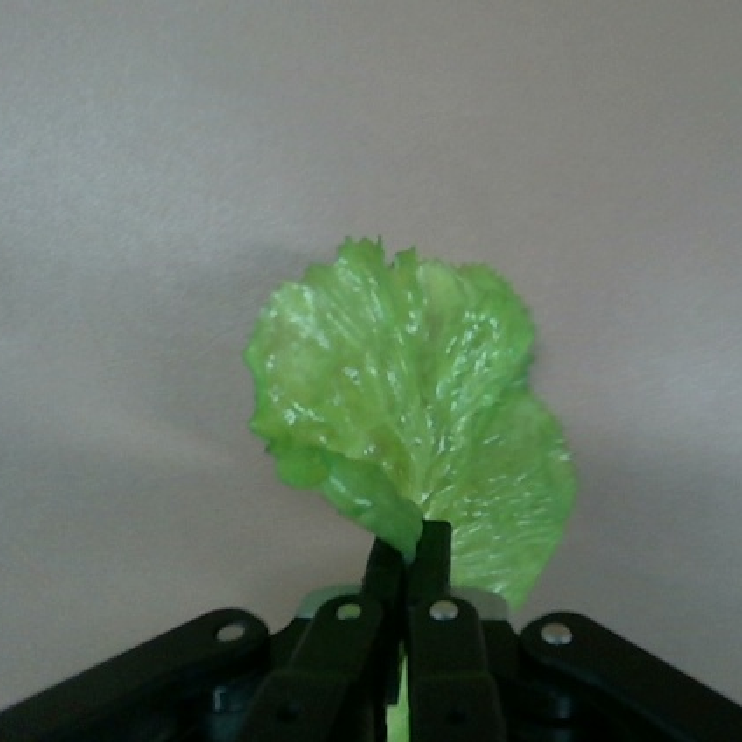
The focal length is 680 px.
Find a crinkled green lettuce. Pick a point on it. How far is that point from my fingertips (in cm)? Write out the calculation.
Where the fingertips would meet: at (412, 586), depth ≈ 16.4 cm
Crinkled green lettuce: at (398, 408), depth ≈ 15.2 cm
Forward = object depth - fingertip depth = 15.2 - 16.4 = -1.2 cm
Right of the fingertips ≈ -0.2 cm
Down from the fingertips ≈ -4.5 cm
Straight-line distance = √(forward² + right² + down²) = √((-1.2)² + (-0.2)² + (-4.5)²) = 4.7 cm
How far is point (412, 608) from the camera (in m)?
0.122
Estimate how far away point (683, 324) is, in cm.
23.4
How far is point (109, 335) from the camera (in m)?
0.211
